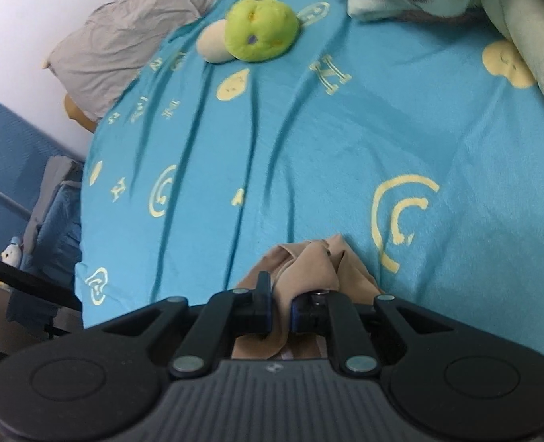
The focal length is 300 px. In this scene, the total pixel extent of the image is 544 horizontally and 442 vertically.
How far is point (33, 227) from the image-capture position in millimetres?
838

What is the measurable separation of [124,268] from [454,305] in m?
0.385

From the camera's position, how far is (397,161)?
0.219 m

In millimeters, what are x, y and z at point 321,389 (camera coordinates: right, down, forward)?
(10, 33, 50)

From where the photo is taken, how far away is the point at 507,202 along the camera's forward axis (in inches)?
6.06

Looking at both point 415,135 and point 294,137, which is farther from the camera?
point 294,137

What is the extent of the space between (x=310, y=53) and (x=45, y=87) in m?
1.134

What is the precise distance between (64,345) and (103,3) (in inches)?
48.05

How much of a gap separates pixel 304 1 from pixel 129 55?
62.1 cm

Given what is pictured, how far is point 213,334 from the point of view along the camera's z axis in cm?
7.2

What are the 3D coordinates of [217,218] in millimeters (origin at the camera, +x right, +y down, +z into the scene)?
(-55, -2, 296)

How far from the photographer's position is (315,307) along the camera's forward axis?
0.099 metres

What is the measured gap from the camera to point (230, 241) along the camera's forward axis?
10.65 inches

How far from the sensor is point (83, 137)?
107.1 cm

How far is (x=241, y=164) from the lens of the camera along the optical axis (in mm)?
310

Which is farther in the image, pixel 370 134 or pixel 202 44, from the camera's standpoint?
pixel 202 44

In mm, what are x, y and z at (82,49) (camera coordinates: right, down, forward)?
(-635, -560, 706)

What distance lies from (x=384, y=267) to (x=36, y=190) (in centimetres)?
145.4

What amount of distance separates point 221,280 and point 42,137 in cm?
125.7

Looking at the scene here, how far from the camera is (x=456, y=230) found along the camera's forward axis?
0.167 metres

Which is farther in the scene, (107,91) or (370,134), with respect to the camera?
(107,91)

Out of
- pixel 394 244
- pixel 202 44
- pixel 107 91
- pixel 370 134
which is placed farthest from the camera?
pixel 107 91

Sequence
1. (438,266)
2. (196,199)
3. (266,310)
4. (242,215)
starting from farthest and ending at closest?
(196,199), (242,215), (438,266), (266,310)
